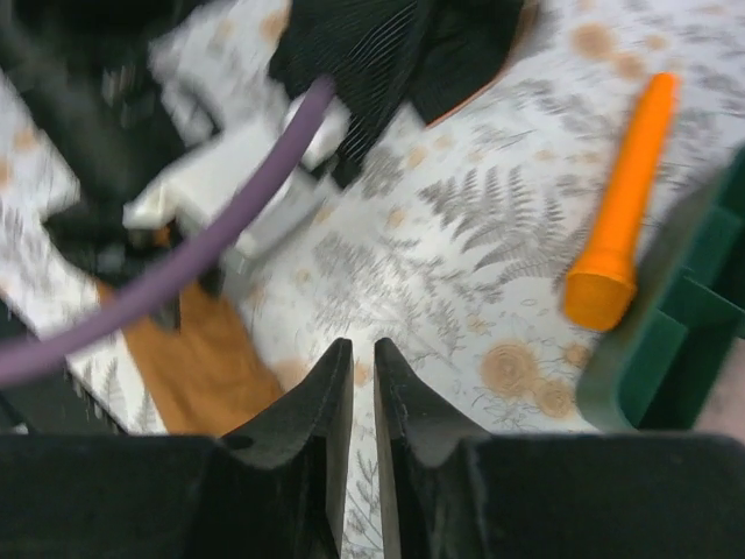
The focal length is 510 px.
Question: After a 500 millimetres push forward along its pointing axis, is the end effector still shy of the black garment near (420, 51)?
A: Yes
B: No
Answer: B

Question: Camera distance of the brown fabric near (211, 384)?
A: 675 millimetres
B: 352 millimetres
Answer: B

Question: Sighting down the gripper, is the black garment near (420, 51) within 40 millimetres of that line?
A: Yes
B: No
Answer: B

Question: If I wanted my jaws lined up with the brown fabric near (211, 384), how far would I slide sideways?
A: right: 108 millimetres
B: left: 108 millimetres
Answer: B

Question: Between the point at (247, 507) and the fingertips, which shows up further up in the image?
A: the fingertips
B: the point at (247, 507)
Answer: A

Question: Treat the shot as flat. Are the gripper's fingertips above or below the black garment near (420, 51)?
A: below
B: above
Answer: A

